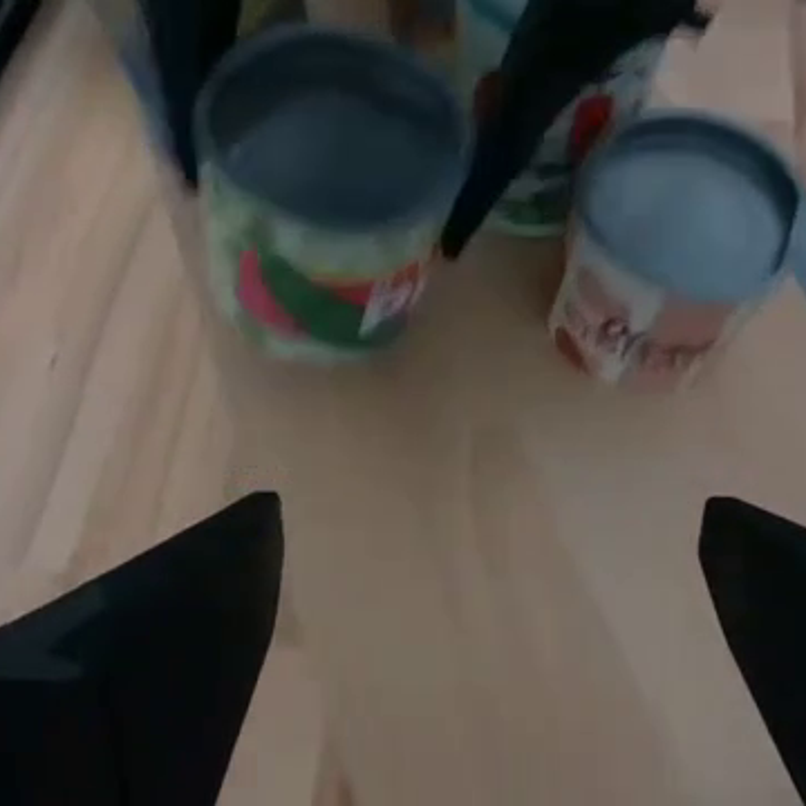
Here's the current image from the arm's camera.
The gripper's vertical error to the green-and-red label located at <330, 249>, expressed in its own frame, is 3.5 cm up.
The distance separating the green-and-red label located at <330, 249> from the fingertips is 7.7 cm.
